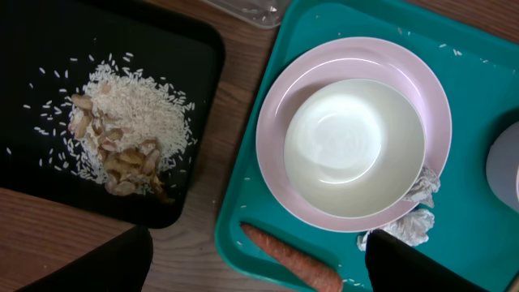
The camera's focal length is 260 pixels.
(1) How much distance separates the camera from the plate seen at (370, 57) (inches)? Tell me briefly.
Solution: Depth: 9.6 inches.
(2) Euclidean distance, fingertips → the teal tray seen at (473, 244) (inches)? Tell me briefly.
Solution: Estimated at 12.6 inches.
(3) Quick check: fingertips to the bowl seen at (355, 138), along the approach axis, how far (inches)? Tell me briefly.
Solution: About 6.7 inches.
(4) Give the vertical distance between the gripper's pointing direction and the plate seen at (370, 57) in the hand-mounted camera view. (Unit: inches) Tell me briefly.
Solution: About 1.5 inches up.
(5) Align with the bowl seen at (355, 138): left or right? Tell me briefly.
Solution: Right!
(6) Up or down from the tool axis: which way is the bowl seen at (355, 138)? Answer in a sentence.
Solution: Shift down.
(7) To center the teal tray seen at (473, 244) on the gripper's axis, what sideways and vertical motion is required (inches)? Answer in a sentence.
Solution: Move 9.4 inches right and 6.1 inches down.
